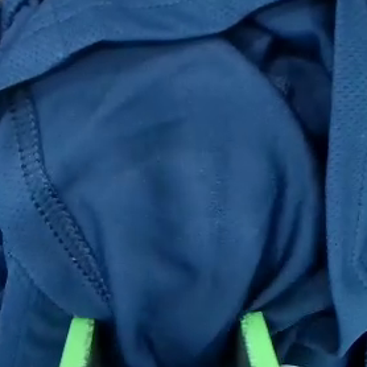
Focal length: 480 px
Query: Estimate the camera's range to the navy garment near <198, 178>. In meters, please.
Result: approximately 0.124 m
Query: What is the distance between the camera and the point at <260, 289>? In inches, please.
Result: approximately 5.2 in
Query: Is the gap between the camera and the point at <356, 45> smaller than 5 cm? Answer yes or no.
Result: no
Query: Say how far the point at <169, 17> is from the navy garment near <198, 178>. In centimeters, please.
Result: approximately 4.4 cm
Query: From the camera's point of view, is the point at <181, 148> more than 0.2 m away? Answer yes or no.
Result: no
